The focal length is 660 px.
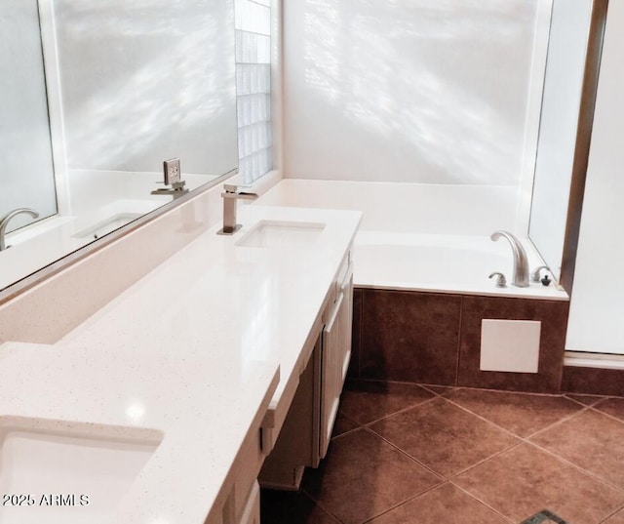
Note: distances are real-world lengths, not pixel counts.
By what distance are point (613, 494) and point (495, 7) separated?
8.00 feet

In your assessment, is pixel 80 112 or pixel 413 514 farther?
pixel 413 514

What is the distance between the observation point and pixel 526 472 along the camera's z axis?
7.52 feet

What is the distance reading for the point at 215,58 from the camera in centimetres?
254

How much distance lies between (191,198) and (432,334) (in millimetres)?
1245

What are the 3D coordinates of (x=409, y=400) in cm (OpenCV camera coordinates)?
(42, 59, 279)

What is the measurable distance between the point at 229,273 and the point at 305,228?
0.65 metres

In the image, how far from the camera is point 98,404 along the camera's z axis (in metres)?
1.02

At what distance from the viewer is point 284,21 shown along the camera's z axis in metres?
3.65

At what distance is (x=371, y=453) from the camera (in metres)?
2.40

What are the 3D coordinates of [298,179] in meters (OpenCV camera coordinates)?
(-0.08, -0.49, 3.85)

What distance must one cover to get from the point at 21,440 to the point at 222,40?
6.51ft

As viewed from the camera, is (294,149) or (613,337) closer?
(613,337)

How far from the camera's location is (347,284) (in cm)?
241

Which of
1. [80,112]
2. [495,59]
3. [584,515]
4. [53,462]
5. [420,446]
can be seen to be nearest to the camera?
[53,462]

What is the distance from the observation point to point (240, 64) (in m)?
3.11

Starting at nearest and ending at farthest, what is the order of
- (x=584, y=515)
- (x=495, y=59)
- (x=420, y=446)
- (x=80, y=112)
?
(x=80, y=112) < (x=584, y=515) < (x=420, y=446) < (x=495, y=59)

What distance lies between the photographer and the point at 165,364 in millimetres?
1157

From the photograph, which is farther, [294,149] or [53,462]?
[294,149]

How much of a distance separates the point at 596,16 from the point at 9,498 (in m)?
2.59

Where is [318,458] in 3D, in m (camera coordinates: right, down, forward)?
(0.02, 0.61, 2.04)

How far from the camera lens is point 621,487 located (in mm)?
2203

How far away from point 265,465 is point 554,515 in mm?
927
